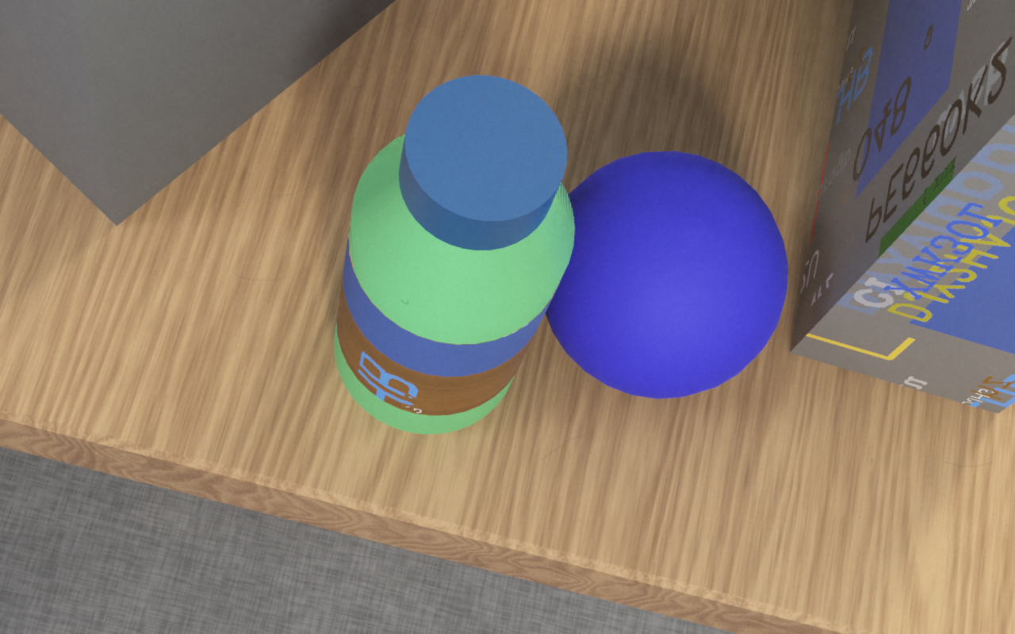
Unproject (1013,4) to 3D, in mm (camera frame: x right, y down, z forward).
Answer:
(97, -60, 292)

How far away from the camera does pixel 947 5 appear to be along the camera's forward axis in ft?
1.11

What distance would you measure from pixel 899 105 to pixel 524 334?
0.350 feet

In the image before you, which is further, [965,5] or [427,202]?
[965,5]

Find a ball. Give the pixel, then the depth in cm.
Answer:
[668,276], 33.0 cm

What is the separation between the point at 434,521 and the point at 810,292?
111 millimetres

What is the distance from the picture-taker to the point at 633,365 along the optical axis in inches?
13.42

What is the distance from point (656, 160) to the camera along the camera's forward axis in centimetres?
34.5

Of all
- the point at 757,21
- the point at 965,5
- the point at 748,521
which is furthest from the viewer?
the point at 757,21

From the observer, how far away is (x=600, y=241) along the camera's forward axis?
0.34m

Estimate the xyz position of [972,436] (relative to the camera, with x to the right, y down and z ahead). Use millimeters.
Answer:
(119, 30, 389)

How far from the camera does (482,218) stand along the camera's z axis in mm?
273

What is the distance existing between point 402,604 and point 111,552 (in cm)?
19.1

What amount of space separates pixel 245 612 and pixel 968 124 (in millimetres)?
766

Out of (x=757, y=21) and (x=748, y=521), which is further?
(x=757, y=21)

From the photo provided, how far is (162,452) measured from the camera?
1.167ft

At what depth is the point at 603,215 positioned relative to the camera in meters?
0.34

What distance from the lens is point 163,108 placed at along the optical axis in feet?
1.14
